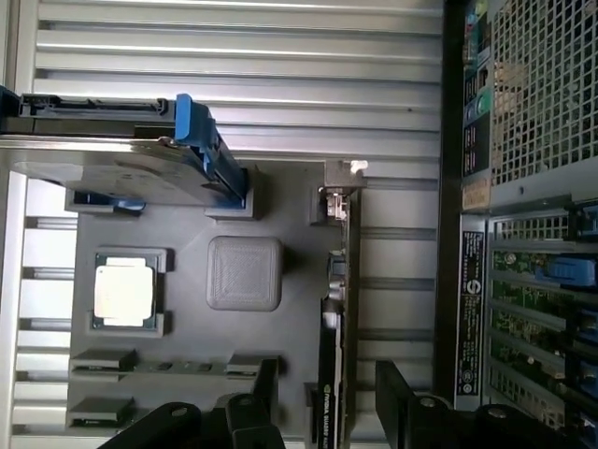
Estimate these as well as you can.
Depth reading at the surface at (x=121, y=321)? Tell me briefly. Answer: In camera coordinates, the surface at (x=121, y=321) has a depth of 26.3 centimeters.
Depth reading at the surface at (x=260, y=149)? Tell me briefly. Answer: In camera coordinates, the surface at (x=260, y=149) has a depth of 29.2 centimeters.
Depth reading at the surface at (x=152, y=145)? Tell me briefly. Answer: In camera coordinates, the surface at (x=152, y=145) has a depth of 13.7 centimeters.
Depth reading at the surface at (x=256, y=309)? Tell me briefly. Answer: In camera coordinates, the surface at (x=256, y=309) has a depth of 14.3 centimeters.
Depth reading at the surface at (x=37, y=256)? Tell me briefly. Answer: In camera coordinates, the surface at (x=37, y=256) has a depth of 28.6 centimeters.
